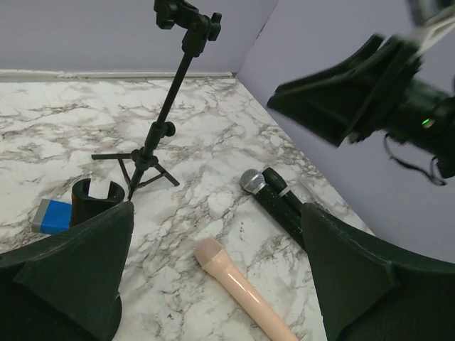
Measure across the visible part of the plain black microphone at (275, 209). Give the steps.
Actual size ≈ 4.1 cm
Edge pixels: (270, 215), (284, 201)
Size in the image = √((284 − 270)² + (215 − 201)²) = 20 px
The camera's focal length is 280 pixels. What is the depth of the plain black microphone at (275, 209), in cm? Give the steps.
Depth = focal length × actual size ÷ size in the image = 280 × 4.1 ÷ 20 = 57.4 cm
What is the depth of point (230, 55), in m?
0.882
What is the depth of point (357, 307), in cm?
8.4
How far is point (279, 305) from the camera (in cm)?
48.2
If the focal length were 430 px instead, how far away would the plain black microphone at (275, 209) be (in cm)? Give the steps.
Depth = focal length × actual size ÷ size in the image = 430 × 4.1 ÷ 20 = 88.1 cm
